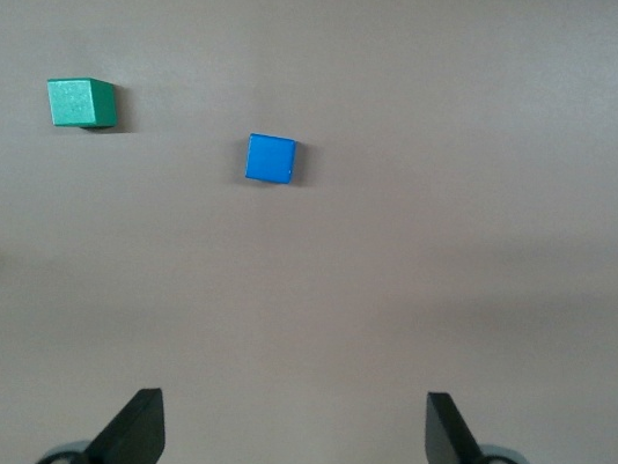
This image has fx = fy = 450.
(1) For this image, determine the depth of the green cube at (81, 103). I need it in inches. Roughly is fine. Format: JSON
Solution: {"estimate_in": 20}
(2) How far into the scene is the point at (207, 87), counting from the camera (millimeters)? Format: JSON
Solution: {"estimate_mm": 540}
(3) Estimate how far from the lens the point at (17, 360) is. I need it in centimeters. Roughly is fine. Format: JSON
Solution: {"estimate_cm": 62}
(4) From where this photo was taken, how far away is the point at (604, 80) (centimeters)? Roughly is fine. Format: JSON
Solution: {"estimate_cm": 51}
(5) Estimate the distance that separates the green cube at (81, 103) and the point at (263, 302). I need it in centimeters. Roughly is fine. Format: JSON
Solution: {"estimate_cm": 31}
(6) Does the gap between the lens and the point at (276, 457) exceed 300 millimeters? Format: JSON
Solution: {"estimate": true}
